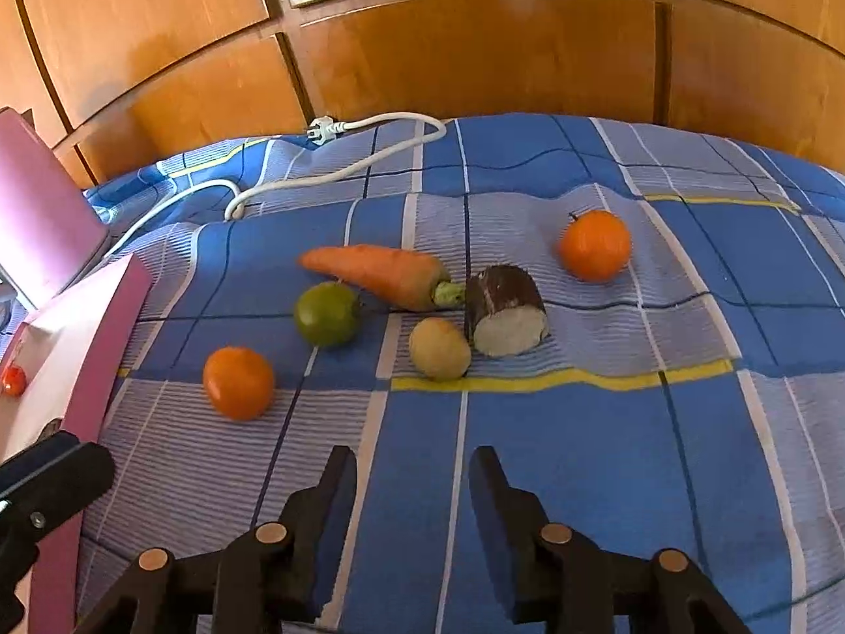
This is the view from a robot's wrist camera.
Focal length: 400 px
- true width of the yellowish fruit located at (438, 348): 2.7 centimetres
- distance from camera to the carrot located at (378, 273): 20.5 centimetres
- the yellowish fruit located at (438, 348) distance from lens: 17.1 centimetres
